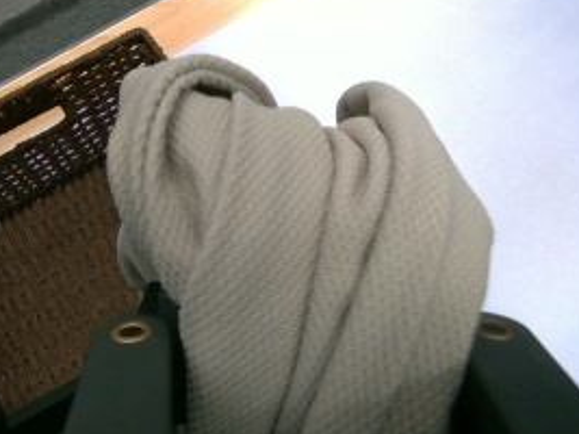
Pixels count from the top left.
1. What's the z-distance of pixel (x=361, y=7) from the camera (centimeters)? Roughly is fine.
53 cm
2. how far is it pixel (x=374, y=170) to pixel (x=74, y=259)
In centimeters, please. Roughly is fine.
38 cm
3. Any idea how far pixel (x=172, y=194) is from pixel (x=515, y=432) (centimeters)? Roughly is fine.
6 cm
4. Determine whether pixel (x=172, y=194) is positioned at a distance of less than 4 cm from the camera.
No
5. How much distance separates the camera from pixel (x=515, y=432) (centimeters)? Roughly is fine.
6 cm
